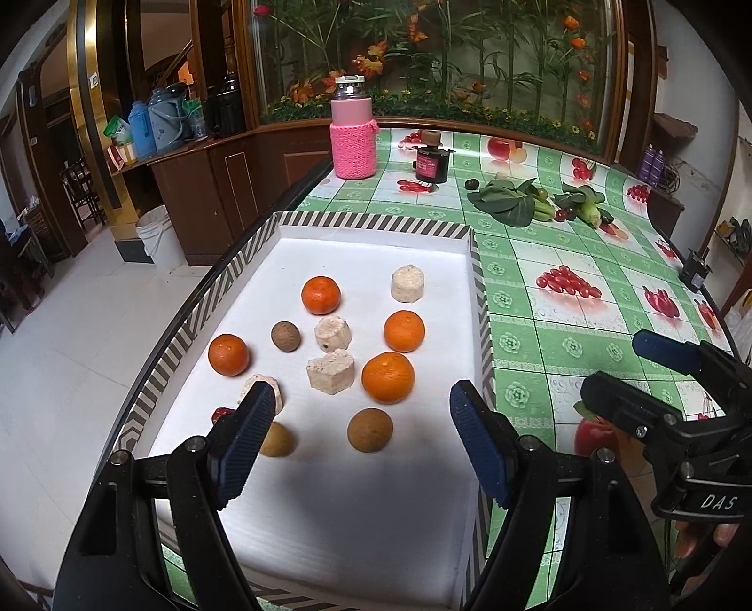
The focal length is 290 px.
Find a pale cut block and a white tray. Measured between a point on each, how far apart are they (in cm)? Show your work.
Pale cut block: at (332, 372), depth ≈ 18.2 cm
White tray: at (330, 522), depth ≈ 13.1 cm
Offset in the image plane ≈ 8.1 cm
Depth offset = 18.2 − 13.1 = 5.1 cm
Straight-line distance = √(offset in the image plane² + depth offset²) = √(8.1² + 5.1²) = 9.6 cm
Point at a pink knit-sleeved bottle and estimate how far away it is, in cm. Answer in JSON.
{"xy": [353, 128], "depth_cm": 39.9}
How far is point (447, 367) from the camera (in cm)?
20.4
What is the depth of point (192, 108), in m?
1.031
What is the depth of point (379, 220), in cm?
29.7
